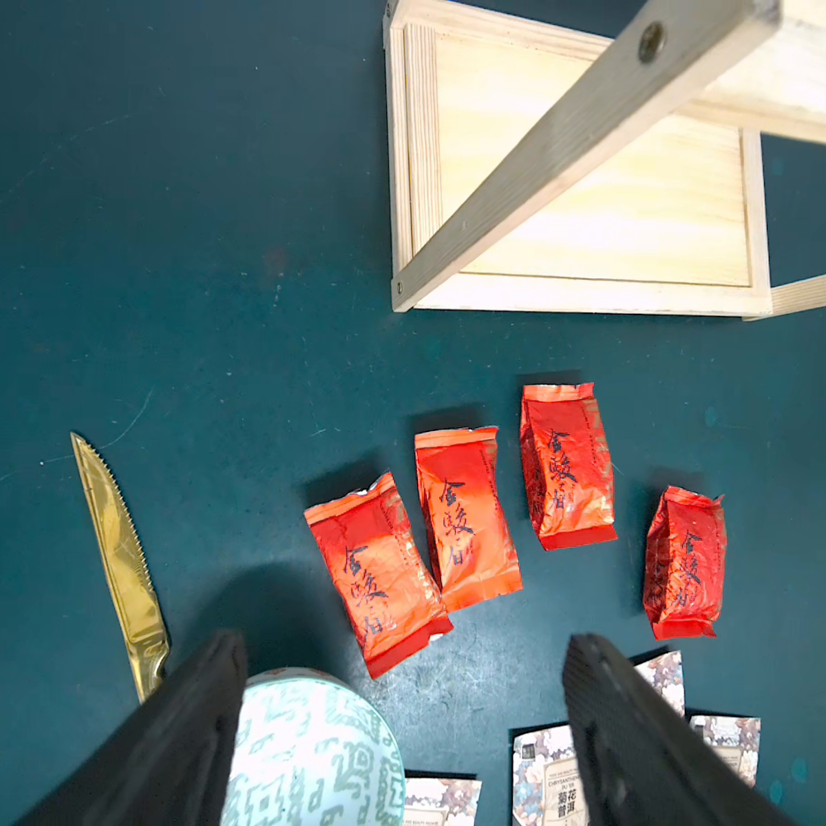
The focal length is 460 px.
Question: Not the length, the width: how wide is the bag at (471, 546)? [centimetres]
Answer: It's about 4.8 centimetres across.

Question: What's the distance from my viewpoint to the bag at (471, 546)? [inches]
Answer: Maybe 11.0 inches.

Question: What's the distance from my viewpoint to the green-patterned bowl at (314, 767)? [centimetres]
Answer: Roughly 25.8 centimetres from the viewpoint.

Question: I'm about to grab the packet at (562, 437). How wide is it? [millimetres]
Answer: Approximately 58 millimetres.

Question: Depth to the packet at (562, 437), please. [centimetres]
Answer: The depth is 30.3 centimetres.

